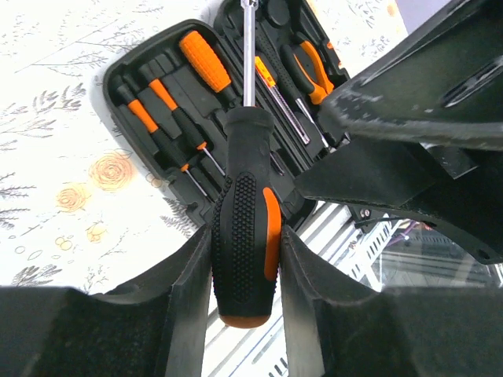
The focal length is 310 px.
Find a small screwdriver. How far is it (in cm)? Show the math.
Position in the image: (165, 144)
Endpoints: (118, 87), (207, 196)
Span in the image = √((207 - 118)² + (196 - 87)²) = 141 px
Real span ≈ 12.9 cm
Depth = focal length · real span / span in the image = 310 · 12.9 / 141 = 28.4 cm
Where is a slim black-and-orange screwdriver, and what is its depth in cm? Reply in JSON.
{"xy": [247, 214], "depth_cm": 12.3}
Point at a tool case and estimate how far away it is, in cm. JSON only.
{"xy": [281, 19], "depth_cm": 38.7}
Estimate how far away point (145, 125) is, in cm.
28.1
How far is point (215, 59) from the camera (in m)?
0.316
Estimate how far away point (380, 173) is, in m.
0.166
